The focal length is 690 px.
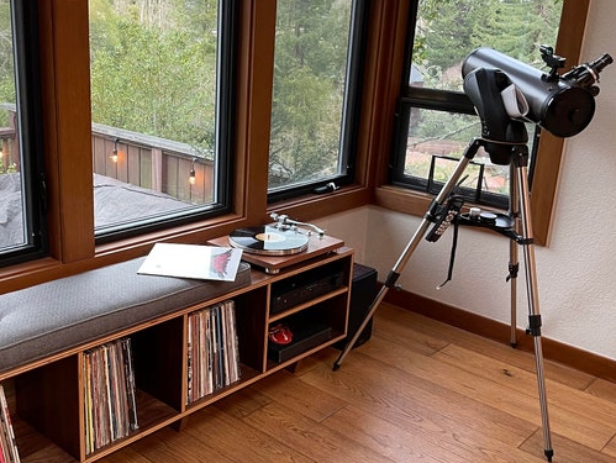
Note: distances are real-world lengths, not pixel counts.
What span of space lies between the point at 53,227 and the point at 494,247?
1891 millimetres

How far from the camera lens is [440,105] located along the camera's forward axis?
3.16 metres

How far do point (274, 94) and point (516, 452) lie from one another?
5.28ft

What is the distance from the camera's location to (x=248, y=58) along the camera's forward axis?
102 inches

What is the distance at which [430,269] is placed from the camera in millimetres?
3319

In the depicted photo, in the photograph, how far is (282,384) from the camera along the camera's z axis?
2609 millimetres

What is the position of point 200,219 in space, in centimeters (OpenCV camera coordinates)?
(-42, -5, 266)

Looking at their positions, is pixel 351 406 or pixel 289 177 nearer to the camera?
pixel 351 406

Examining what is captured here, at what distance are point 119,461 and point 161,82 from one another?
1.29m

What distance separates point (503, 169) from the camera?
3076mm

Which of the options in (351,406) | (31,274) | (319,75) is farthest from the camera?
(319,75)

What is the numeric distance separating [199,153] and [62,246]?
28.9 inches

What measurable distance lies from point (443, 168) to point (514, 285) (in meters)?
0.69

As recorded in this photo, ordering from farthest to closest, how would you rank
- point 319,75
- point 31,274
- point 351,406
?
point 319,75 > point 351,406 > point 31,274

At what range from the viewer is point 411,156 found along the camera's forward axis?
3.33 meters

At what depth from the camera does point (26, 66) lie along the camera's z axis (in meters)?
1.97

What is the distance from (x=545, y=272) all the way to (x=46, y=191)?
2.01m

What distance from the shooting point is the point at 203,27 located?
2517 mm

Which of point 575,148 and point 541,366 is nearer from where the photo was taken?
point 541,366

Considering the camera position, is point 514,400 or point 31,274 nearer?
point 31,274

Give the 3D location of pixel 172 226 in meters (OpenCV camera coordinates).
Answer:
(-0.51, -0.02, 2.54)

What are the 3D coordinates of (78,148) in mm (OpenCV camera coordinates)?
(-705, -255, 2065)

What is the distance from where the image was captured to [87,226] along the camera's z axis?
2.15m
